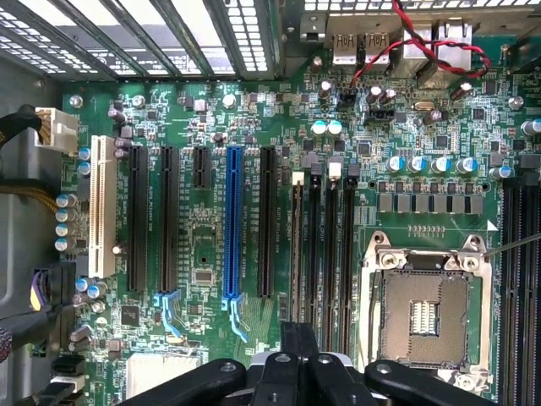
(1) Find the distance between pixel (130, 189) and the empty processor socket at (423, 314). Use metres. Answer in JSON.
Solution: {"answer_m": 0.193}
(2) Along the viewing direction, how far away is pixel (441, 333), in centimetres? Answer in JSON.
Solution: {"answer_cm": 19.8}
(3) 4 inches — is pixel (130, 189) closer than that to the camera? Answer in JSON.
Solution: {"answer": false}
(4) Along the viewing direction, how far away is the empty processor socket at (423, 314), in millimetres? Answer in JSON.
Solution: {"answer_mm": 199}
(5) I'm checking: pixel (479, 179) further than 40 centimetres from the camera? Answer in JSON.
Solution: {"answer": false}
